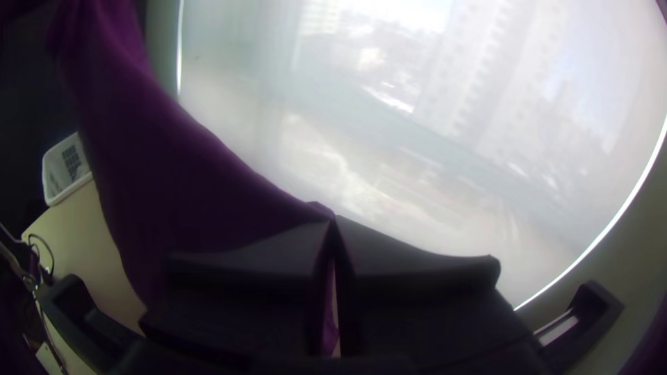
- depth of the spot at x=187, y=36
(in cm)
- 83.5 centimetres
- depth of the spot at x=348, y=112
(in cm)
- 68.7 centimetres
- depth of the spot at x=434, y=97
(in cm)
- 54.7 centimetres
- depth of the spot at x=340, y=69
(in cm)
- 63.5 centimetres
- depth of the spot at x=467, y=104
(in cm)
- 50.8 centimetres
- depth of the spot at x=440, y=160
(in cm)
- 60.8 centimetres
